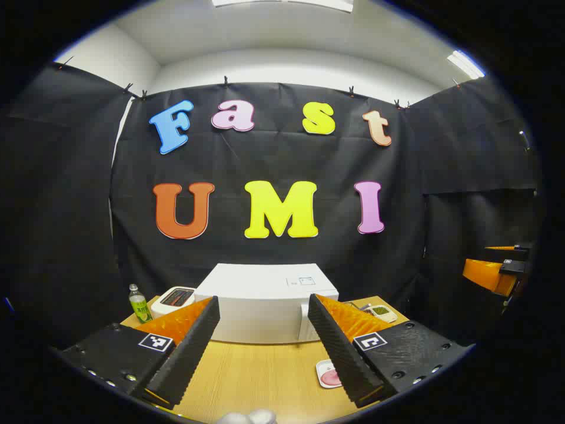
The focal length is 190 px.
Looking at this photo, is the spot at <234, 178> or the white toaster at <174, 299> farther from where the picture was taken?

The spot at <234, 178>

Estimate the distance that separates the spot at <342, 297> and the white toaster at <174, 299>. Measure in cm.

77.2 centimetres

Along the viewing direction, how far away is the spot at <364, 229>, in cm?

86.2 centimetres

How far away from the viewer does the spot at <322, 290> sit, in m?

0.450 metres

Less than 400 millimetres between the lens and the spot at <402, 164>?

No

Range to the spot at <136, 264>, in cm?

67.1 centimetres

